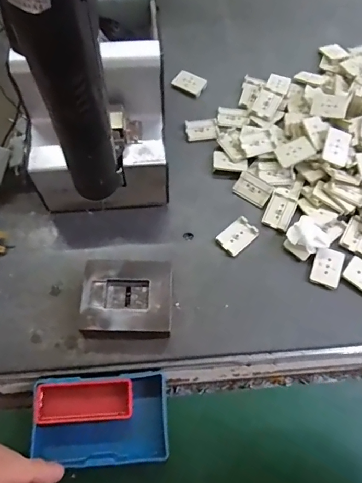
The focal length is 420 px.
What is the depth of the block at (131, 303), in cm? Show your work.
Endpoints: (80, 298), (172, 298)
Physical span ≈ 8.5 cm
Apparent span = 172 − 80 = 92 px
Depth = focal length × physical span / apparent span = 420 × 8.5 / 92 = 38.8 cm
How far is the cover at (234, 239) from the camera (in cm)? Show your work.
Endpoints: (224, 251), (253, 225)
Physical span ≈ 4.0 cm
Apparent span = √((253 − 224)² + (251 − 225)²) = 39 px
Depth = focal length × physical span / apparent span = 420 × 4.0 / 39 = 43.1 cm
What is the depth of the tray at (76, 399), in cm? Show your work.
Endpoints: (33, 405), (133, 398)
Physical span ≈ 8.9 cm
Apparent span = √((133 − 33)² + (405 − 398)²) = 100 px
Depth = focal length × physical span / apparent span = 420 × 8.9 / 100 = 37.4 cm
